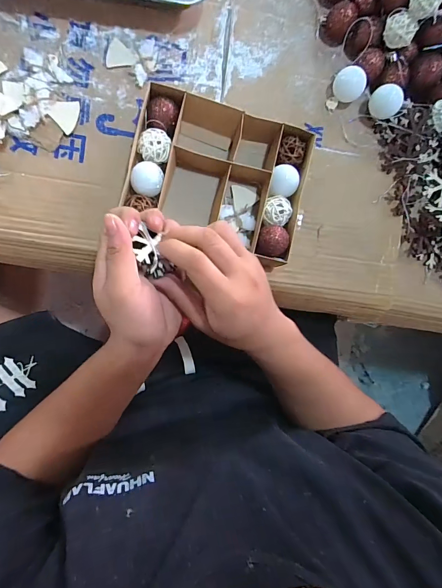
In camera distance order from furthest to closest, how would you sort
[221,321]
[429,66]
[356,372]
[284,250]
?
[356,372]
[429,66]
[284,250]
[221,321]

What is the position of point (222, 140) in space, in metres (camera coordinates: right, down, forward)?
(0.001, -0.195, 0.422)

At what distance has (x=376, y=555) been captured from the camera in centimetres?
22.2

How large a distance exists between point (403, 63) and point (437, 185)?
0.160 metres

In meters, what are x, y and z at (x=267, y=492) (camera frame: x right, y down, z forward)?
(0.039, 0.169, 0.278)

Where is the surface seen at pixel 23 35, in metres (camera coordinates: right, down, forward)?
(-0.233, -0.304, 0.380)

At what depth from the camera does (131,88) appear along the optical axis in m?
0.401

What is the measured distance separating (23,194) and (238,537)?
40.7cm

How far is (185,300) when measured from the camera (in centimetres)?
29.9

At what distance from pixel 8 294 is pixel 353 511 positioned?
0.736m

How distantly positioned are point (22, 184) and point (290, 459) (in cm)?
42.2

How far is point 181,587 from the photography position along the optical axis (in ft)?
0.647

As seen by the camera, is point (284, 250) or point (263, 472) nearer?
point (263, 472)

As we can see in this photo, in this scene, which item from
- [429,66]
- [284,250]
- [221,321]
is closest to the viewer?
[221,321]

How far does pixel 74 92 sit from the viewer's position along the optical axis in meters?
0.392

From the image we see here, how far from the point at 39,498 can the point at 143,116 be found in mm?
397

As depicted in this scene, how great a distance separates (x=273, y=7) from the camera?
0.440 metres

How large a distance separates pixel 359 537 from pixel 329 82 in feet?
1.647

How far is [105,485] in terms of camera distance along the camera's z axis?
0.892 feet

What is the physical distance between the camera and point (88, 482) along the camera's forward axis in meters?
0.272

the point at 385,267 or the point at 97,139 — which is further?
the point at 385,267

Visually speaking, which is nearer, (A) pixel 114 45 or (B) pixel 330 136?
(A) pixel 114 45

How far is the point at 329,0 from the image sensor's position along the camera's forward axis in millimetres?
448
